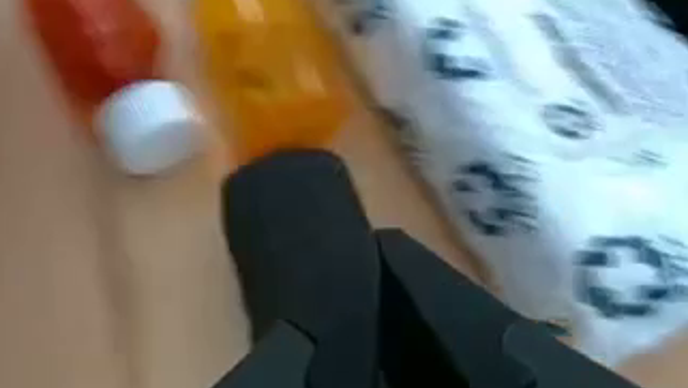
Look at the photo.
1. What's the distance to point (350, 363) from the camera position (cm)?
6.7 cm.
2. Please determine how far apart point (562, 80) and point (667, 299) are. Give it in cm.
6.5 cm.
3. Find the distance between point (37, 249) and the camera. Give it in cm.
21.6 cm.
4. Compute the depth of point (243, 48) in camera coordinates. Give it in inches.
8.9 in.
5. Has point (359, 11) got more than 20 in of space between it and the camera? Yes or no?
No.
